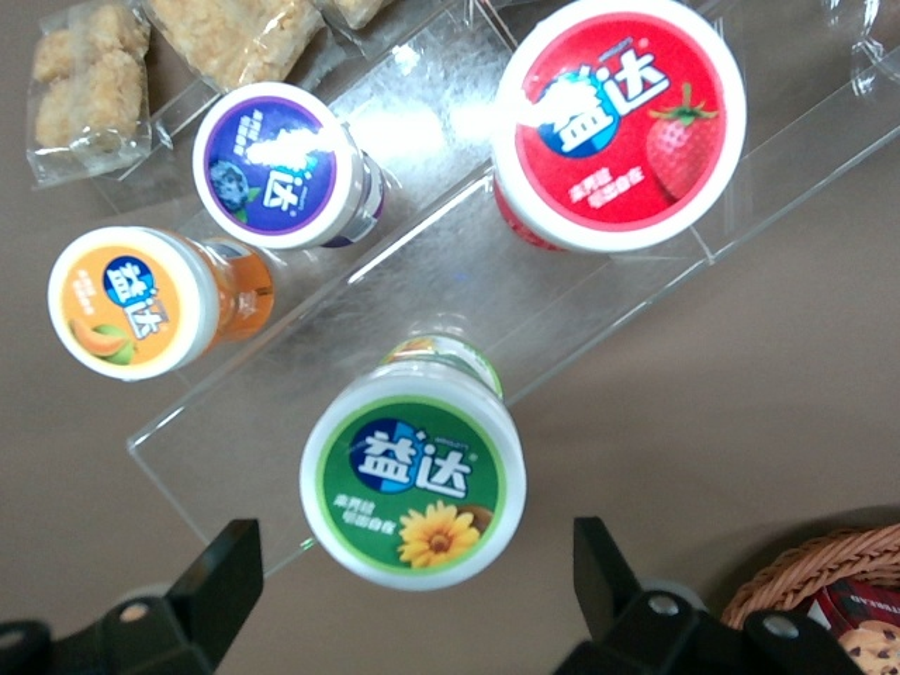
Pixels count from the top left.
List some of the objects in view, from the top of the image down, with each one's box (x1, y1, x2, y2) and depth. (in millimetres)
clear acrylic tray: [129, 0, 900, 574], 205 mm
wrapped rice cracker: [145, 0, 323, 91], 302 mm
wrapped rice cracker: [28, 0, 150, 187], 300 mm
orange gum bottle: [48, 226, 274, 381], 188 mm
brown wicker basket: [721, 525, 900, 629], 307 mm
red cookie package: [800, 579, 900, 675], 285 mm

